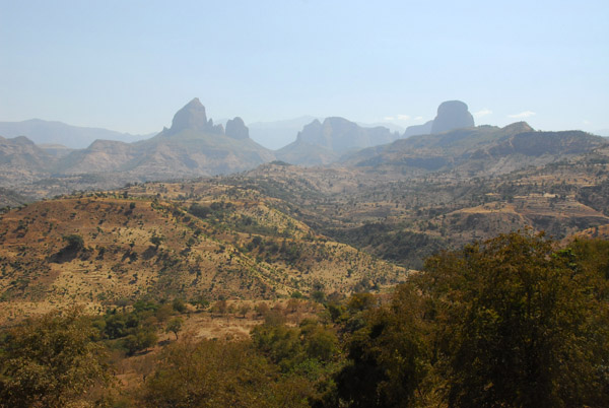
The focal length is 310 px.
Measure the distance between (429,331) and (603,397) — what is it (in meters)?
7.89

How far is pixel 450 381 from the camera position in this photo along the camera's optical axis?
590 inches

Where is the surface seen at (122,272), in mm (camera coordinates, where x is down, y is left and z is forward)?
(16731, 44492, 75875)

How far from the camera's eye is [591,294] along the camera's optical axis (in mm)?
17797

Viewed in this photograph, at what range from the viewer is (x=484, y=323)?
1388cm

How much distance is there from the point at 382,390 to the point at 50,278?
77.3 m

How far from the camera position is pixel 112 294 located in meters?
67.5

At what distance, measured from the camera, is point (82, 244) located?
7856cm

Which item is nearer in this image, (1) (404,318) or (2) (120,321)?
(1) (404,318)

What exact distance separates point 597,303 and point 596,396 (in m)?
4.11

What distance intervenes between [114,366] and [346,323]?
27.3m

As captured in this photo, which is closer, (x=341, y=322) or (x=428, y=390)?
(x=428, y=390)

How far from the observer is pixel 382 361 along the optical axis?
64.3ft

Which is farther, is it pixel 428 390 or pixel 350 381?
pixel 350 381

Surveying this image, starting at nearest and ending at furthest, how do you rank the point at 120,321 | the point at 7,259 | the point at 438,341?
the point at 438,341 → the point at 120,321 → the point at 7,259

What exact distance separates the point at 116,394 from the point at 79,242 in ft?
212

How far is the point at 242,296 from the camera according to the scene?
72750 mm

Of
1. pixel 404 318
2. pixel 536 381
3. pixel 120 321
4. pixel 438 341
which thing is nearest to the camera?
pixel 536 381

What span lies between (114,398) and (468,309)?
26.6 metres

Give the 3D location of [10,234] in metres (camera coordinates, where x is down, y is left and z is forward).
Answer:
(7.90, 74.95, 79.25)

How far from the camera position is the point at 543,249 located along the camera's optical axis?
15.3 m

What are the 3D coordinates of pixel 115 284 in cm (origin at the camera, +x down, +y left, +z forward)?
(1846, 4330, 7106)

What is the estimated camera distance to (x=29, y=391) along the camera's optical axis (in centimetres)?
1742
